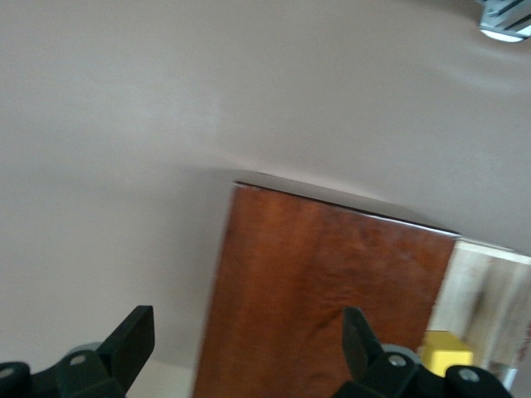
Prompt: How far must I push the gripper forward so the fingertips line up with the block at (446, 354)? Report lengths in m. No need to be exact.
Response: 0.24 metres

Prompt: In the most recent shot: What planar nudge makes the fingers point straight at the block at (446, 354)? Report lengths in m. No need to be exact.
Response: 0.25 metres to the right, 0.16 metres down

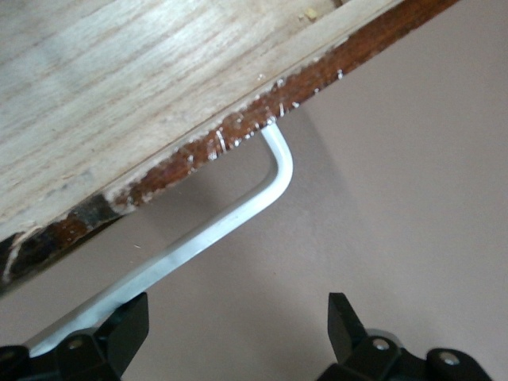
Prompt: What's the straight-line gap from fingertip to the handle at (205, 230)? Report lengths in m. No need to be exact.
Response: 0.05 metres

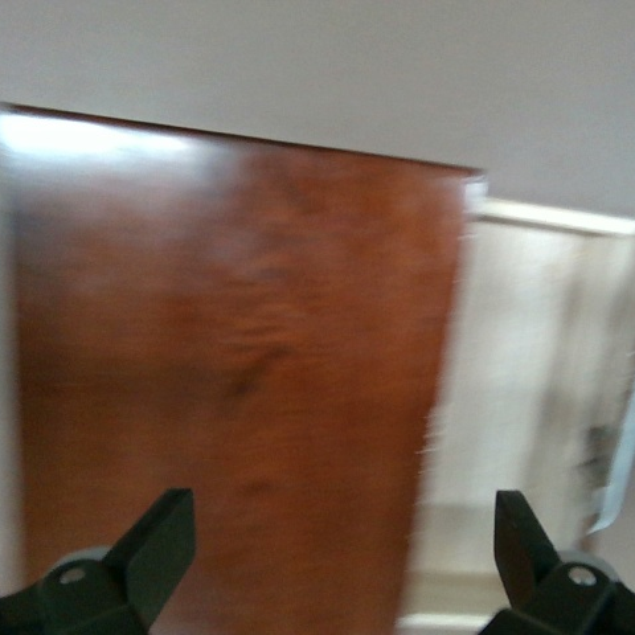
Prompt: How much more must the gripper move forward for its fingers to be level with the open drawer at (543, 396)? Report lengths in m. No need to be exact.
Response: 0.28 metres

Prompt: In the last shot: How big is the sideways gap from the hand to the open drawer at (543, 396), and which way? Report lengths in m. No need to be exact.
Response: 0.16 metres to the right

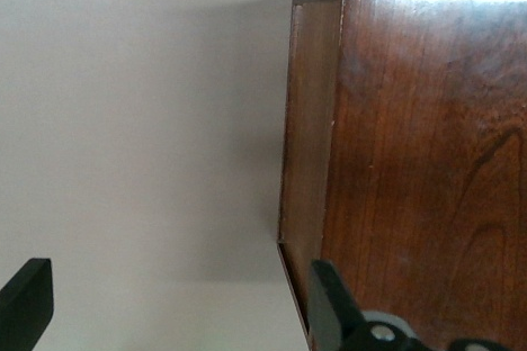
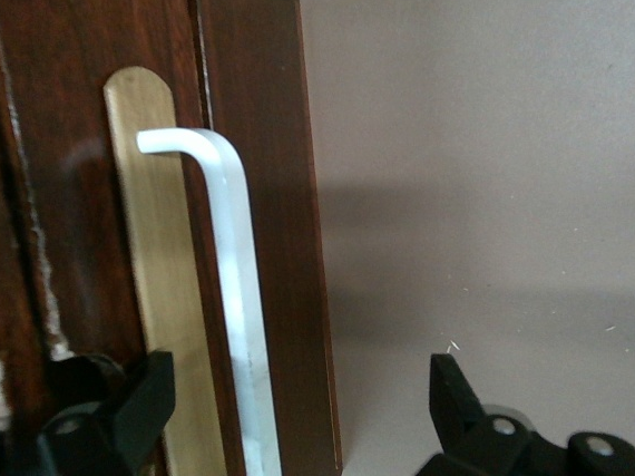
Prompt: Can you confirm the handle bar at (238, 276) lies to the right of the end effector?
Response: No

